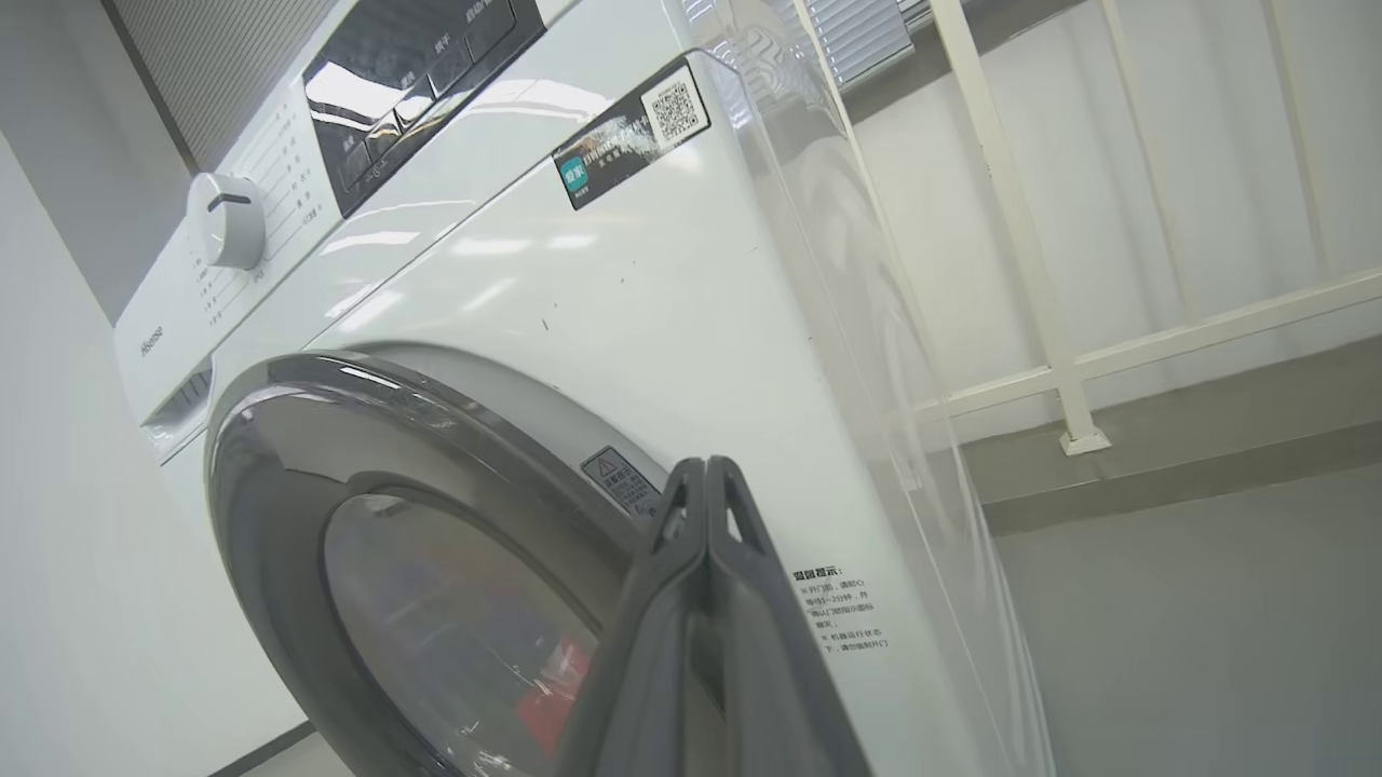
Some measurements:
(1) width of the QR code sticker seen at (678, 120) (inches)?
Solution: 0.7 inches
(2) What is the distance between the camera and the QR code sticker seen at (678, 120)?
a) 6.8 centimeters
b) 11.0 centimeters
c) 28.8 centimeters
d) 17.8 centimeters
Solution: d)
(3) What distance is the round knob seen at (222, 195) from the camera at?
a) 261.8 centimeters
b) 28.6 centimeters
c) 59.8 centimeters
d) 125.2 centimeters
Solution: b)
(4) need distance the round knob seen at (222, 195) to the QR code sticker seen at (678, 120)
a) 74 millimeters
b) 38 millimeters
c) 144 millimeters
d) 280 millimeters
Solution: d)
